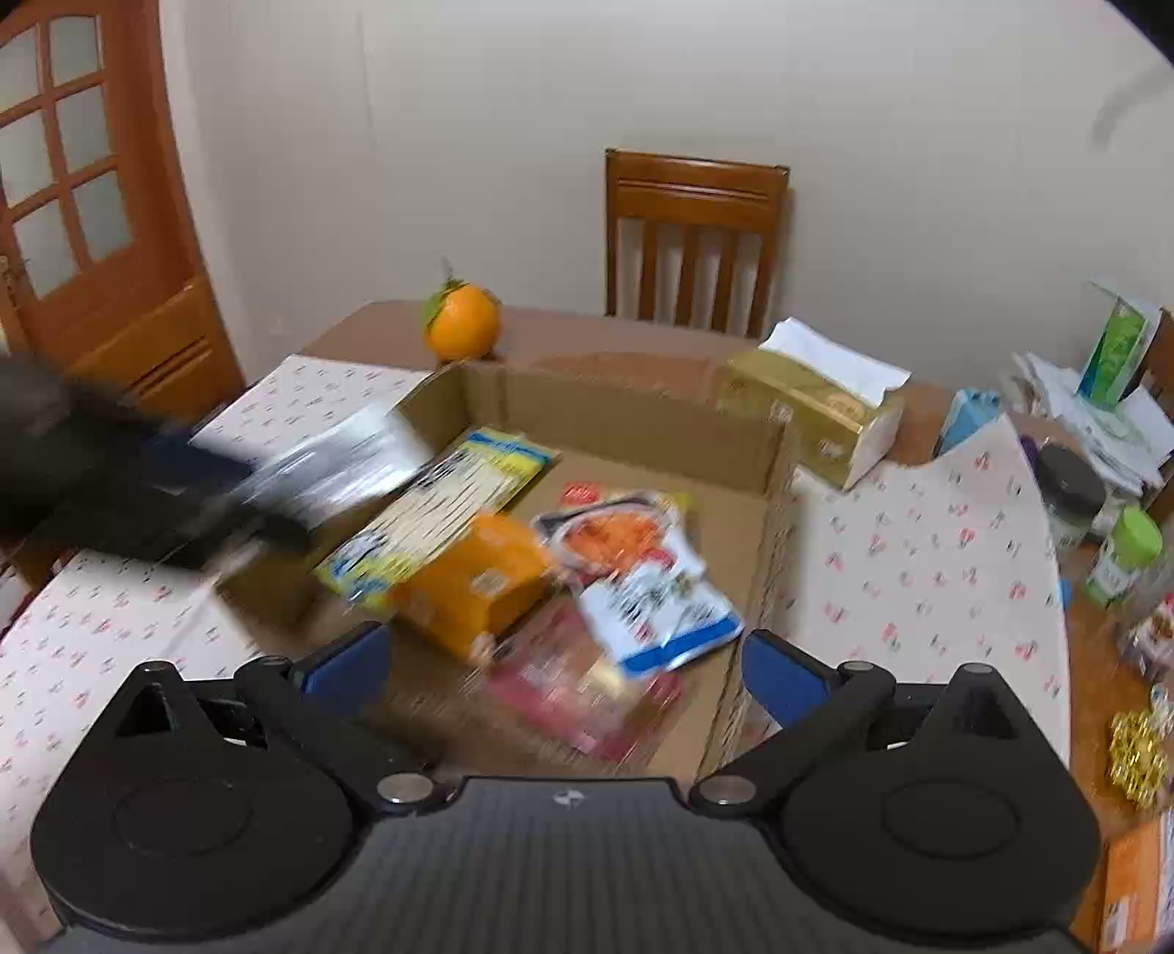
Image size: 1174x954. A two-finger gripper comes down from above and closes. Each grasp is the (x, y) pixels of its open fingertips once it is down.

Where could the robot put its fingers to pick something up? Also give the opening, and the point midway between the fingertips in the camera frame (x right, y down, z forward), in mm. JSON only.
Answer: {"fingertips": [[980, 439], [1022, 429]], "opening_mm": 53, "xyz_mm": [324, -52, 311]}

